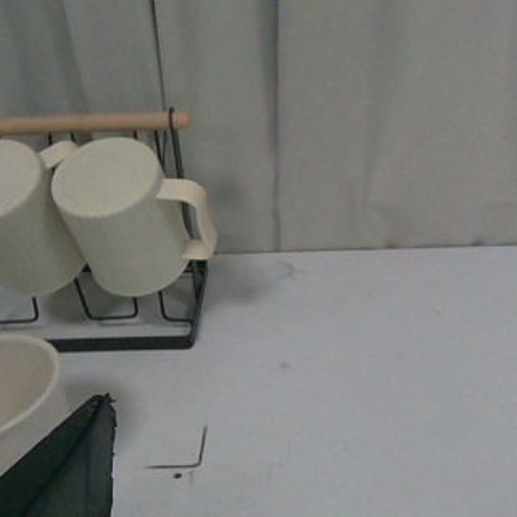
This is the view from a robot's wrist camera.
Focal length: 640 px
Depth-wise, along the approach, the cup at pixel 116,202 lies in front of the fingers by 12.2 in.
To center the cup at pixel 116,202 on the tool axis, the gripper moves 5.1 in to the left and 4.5 in down.
